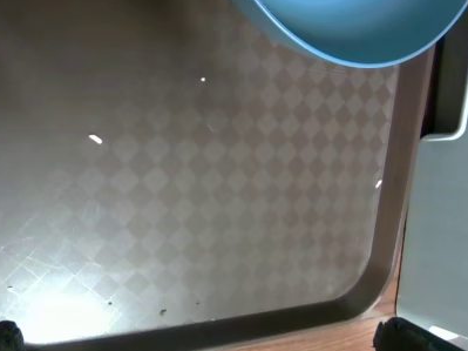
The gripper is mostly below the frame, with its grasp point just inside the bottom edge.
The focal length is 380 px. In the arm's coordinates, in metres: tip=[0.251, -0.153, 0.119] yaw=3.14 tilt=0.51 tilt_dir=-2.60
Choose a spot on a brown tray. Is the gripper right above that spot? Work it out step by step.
Brown tray: pixel (253, 149)
Where the gripper would land: (96, 224)
Gap right in the picture ≈ 0.097 m
Gap up in the picture ≈ 0.038 m
Picture right, in the arm's axes = (cos(yaw), sin(yaw)) = (cos(3.14), sin(3.14)) = (-1.000, 0.002)
Picture up, in the arm's axes = (-sin(yaw), cos(yaw)) = (-0.002, -1.000)
Move = gap right × picture right + gap up × picture up = 0.097 × (-1.000, 0.002) + 0.038 × (-0.002, -1.000) = (-0.097, -0.038) m
New position = tip + move = (0.251, -0.153) + (-0.097, -0.038) = (0.154, -0.191) m
Distance to move = √((-0.097)² + (-0.038)²) = 0.104 m
Lined up (within 0.02 m)? 0.104 ≥ 0.02, so no
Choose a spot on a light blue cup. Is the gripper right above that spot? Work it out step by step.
Light blue cup: pixel (365, 29)
Where the gripper would land: (96, 224)
Gap right in the picture ≈ 0.163 m
Gap up in the picture ≈ 0.111 m
Picture right, in the arm's axes = (cos(yaw), sin(yaw)) = (cos(3.14), sin(3.14)) = (-1.000, 0.002)
Picture up, in the arm's axes = (-sin(yaw), cos(yaw)) = (-0.002, -1.000)
Move = gap right × picture right + gap up × picture up = 0.163 × (-1.000, 0.002) + 0.111 × (-0.002, -1.000) = (-0.163, -0.111) m
New position = tip + move = (0.251, -0.153) + (-0.163, -0.111) = (0.088, -0.264) m
Distance to move = √((-0.163)² + (-0.111)²) = 0.197 m
Lined up (within 0.02 m)? 0.197 ≥ 0.02, so no
